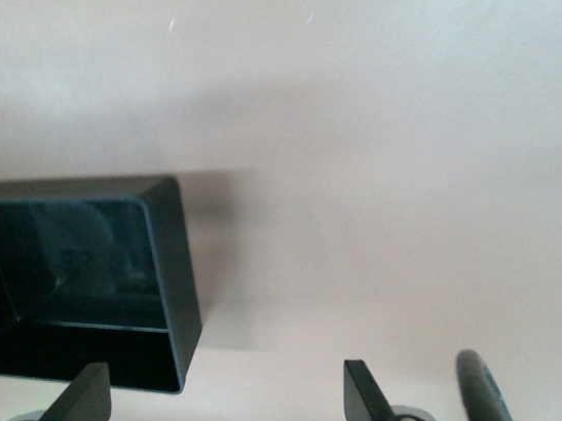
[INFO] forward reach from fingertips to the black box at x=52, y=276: 351 mm.
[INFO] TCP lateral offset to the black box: Left by 248 mm.
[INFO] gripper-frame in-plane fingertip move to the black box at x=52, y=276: Left by 248 mm, down by 52 mm.
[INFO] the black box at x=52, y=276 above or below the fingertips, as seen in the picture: Above.
